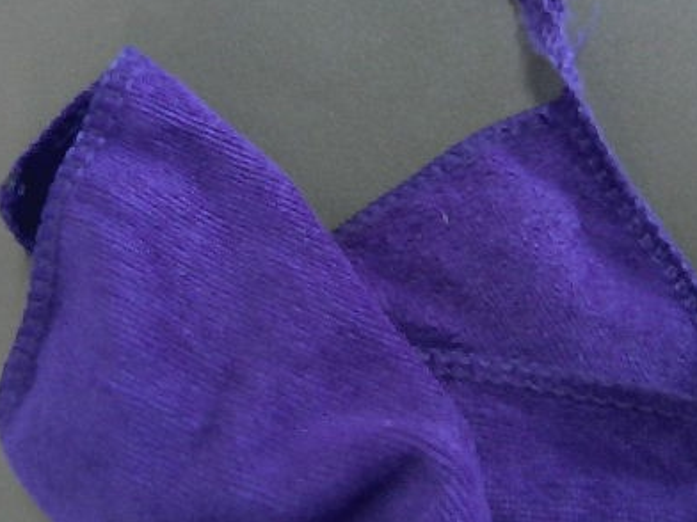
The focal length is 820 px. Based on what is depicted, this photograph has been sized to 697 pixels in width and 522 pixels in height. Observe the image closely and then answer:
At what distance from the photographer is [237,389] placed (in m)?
0.16

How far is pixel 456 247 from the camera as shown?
0.17 metres

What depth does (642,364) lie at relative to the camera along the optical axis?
0.554 ft

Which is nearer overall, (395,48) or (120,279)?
(120,279)

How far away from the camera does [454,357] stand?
16.6 cm

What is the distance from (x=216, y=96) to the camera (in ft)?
0.60

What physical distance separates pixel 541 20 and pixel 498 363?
0.07m

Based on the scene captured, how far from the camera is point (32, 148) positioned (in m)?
0.17

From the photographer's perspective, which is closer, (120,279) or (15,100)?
(120,279)

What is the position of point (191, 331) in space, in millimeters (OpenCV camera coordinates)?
(-30, 13, 157)

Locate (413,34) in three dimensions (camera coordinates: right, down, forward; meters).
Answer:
(0.014, -0.050, 0.181)

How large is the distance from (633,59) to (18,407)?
5.82 inches

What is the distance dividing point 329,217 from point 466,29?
5.1 cm

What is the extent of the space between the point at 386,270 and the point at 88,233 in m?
0.06

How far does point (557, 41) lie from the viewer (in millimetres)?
178

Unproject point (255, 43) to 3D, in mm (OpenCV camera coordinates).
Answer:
(-21, -49, 184)

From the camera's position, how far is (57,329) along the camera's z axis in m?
0.16

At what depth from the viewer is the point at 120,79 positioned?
0.536 ft

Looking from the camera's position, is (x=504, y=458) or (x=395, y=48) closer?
(x=504, y=458)

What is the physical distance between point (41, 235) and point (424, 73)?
87 mm
